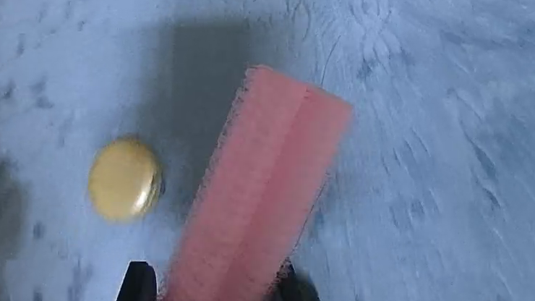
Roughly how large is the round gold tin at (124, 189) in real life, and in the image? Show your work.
True size ≈ 4.9 cm
Endpoints: (124, 137), (124, 223)
Size in the image = 223 − 137 = 86 px
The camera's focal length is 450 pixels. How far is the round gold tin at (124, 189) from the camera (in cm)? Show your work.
Depth = focal length × true size / size in the image = 450 × 4.9 / 86 = 25.6 cm
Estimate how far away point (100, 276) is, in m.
0.271
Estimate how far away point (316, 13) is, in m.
0.227
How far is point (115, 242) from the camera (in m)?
0.269
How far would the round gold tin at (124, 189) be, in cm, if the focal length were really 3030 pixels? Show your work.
Depth = focal length × true size / size in the image = 3030 × 4.9 / 86 = 172.6 cm
